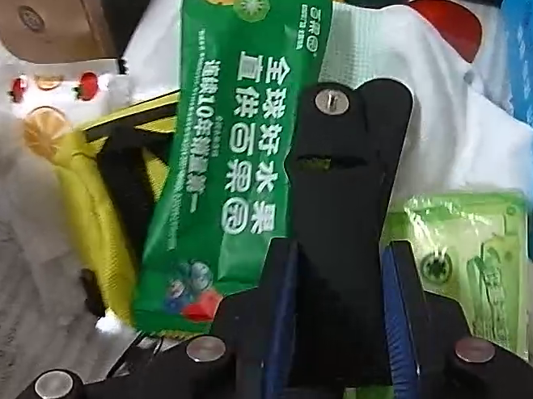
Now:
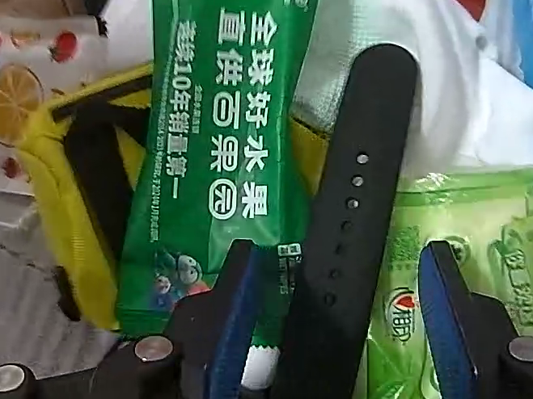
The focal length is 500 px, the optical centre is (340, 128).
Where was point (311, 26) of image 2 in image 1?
[320, 67]
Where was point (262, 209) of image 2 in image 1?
[269, 225]
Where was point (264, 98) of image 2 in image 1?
[276, 129]
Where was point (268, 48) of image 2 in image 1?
[281, 87]
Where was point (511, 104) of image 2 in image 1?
[496, 134]
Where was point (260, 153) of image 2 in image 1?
[269, 176]
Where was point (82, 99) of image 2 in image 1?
[112, 122]
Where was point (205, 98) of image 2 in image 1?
[225, 126]
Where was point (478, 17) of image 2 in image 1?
[471, 54]
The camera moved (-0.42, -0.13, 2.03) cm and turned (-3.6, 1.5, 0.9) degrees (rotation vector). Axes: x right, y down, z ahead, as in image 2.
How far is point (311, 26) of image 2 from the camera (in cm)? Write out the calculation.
Same point in image 1: (320, 67)
Lens distortion: small
Without the rotation = (320, 67) rotated by (3.6, -1.5, -0.9) degrees = (305, 35)
Disparity in y = 35 - 26 = 9 px, too small to triangulate
Estimated depth: about 14.4 cm
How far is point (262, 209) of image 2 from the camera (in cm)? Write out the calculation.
Same point in image 1: (269, 225)
Lens distortion: small
Without the rotation = (269, 225) rotated by (3.6, -1.5, -0.9) degrees = (258, 194)
Disparity in y = 194 - 209 = -15 px
Pixels from centre = 194 - 128 = 66 px
Depth = (focal length * move down - pixels from centre * move ahead) / disparity = (500 * (-0.13) - 66 * 2.03) / (-15) = (-65 - 133.98) / (-15) = -198.98 / (-15) = 13.3 cm
